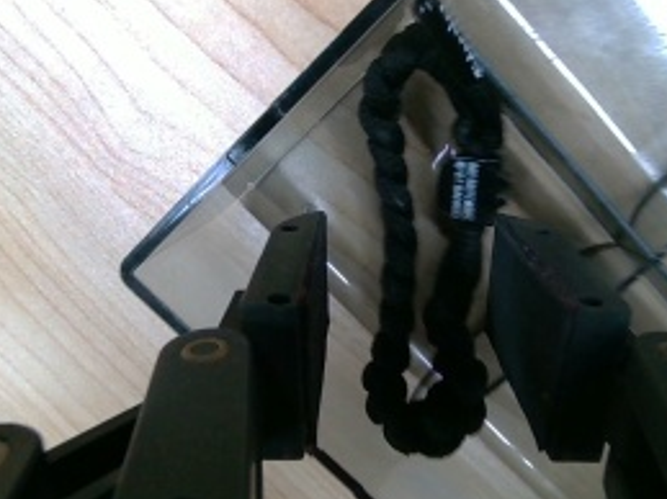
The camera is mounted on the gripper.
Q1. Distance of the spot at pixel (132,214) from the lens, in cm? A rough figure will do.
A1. Roughly 13 cm from the viewpoint.

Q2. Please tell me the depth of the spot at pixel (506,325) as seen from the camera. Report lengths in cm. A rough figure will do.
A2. Approximately 9 cm.

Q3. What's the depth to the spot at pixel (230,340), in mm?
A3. It's about 72 mm away.

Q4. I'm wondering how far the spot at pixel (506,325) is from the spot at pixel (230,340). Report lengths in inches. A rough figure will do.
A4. approx 2 in

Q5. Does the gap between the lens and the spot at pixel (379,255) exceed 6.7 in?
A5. No

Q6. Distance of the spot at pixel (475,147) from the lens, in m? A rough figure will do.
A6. It's about 0.10 m away.

